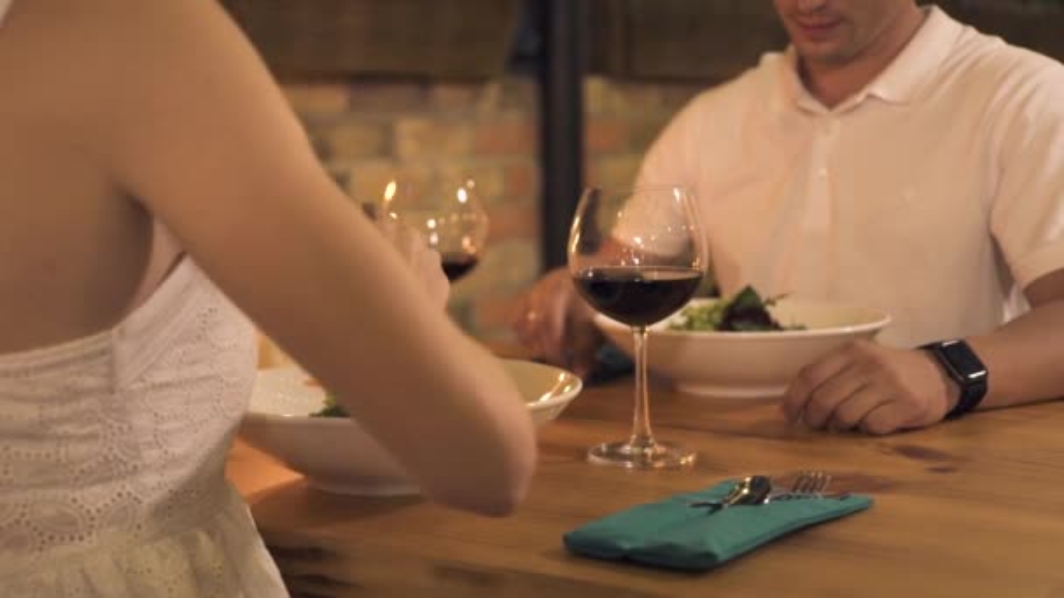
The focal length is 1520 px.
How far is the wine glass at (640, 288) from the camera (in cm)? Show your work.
Edge pixels: (636, 186), (636, 468)
Actual size ≈ 26.4 cm
Apparent size = 468 − 186 = 282 px
Distance from the camera = focal length × actual size / apparent size = 1520 × 26.4 / 282 = 142.3 cm
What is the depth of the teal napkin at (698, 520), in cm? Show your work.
Edge pixels: (564, 545), (872, 500)
Actual size ≈ 22.5 cm
Apparent size = √((872 − 564)² + (545 − 500)²) = 311 px
Distance from the camera = focal length × actual size / apparent size = 1520 × 22.5 / 311 = 110.0 cm
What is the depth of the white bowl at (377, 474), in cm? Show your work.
Edge pixels: (241, 422), (560, 414)
Actual size ≈ 26.9 cm
Apparent size = √((560 − 241)² + (422 − 414)²) = 319 px
Distance from the camera = focal length × actual size / apparent size = 1520 × 26.9 / 319 = 128.2 cm
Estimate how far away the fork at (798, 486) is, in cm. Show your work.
Edge pixels: (770, 486), (831, 479)
Actual size ≈ 5.1 cm
Apparent size = √((831 − 770)² + (486 − 479)²) = 61 px
Distance from the camera = focal length × actual size / apparent size = 1520 × 5.1 / 61 = 127.1 cm
